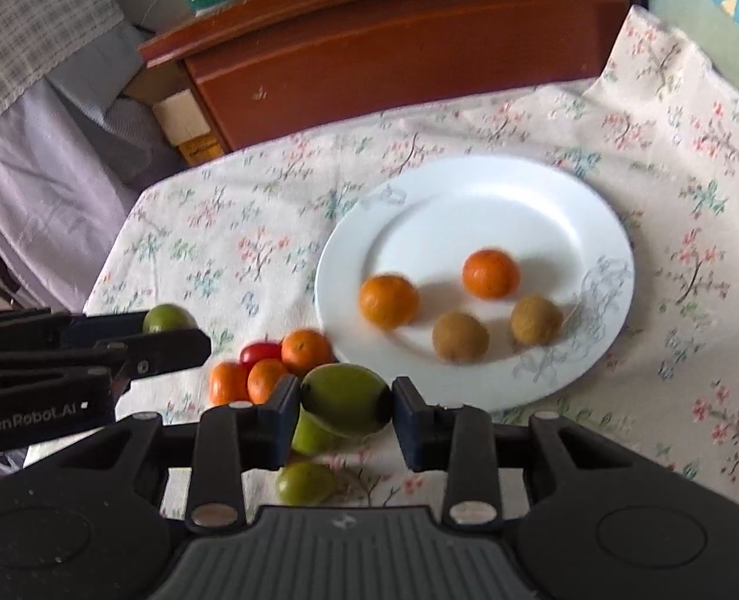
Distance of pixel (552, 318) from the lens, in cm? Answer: 22 cm
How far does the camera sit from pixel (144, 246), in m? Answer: 0.41 m
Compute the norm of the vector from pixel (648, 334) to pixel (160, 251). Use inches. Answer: 16 in
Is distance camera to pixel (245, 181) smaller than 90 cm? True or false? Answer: true
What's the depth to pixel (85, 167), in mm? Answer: 502 mm
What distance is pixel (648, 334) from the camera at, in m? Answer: 0.22 m
